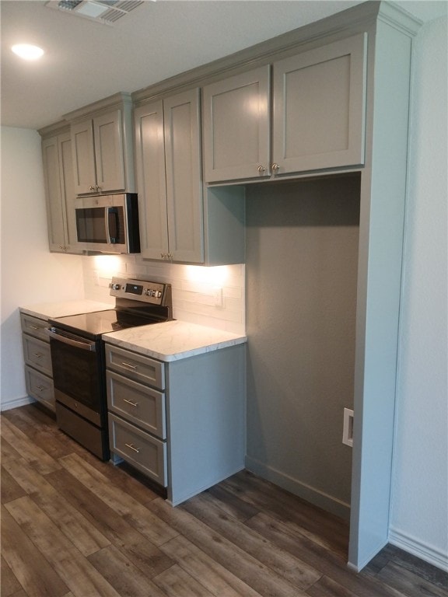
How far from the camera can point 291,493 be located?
9.11 ft

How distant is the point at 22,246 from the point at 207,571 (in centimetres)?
307

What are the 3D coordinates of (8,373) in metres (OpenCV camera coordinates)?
(-1.90, 0.66, 4.06)

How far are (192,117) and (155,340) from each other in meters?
1.32

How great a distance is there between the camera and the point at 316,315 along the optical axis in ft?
8.22

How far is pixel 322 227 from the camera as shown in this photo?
2416 mm

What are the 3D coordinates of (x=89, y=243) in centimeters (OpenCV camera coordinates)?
(-104, -42, 354)

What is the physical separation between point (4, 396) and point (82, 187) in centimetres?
199

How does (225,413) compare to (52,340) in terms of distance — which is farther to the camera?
(52,340)

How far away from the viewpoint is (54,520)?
8.41ft

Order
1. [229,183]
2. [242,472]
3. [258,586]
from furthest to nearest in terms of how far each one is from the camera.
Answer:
[242,472]
[229,183]
[258,586]

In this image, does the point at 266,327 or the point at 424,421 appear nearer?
the point at 424,421

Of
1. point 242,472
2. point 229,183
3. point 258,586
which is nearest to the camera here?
point 258,586

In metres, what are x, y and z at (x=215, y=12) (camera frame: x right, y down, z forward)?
(-0.03, -1.14, 1.82)

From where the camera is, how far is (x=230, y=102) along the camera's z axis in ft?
7.77

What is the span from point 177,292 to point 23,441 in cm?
163

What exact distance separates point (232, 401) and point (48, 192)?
8.34ft

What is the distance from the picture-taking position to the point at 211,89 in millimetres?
2459

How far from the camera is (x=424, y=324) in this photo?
2.11 m

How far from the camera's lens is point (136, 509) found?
264cm

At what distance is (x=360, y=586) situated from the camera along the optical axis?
2055 mm

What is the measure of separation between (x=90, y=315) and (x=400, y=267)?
2.40 m
